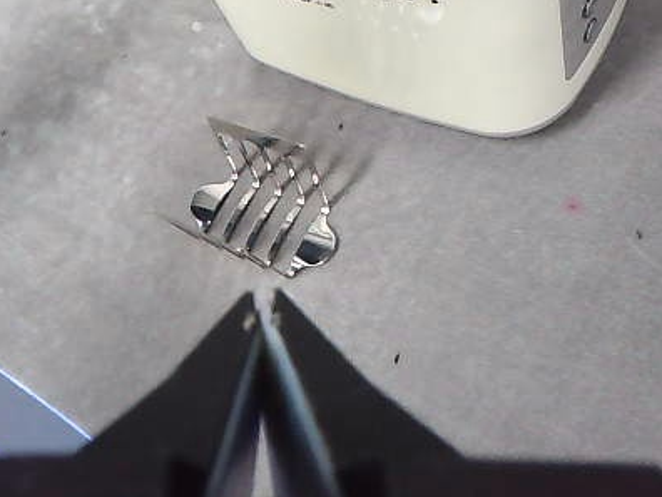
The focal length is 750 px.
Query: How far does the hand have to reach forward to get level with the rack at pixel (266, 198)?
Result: Roughly 36.7 cm.
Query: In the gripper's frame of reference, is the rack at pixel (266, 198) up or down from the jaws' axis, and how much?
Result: 13.5 cm down.
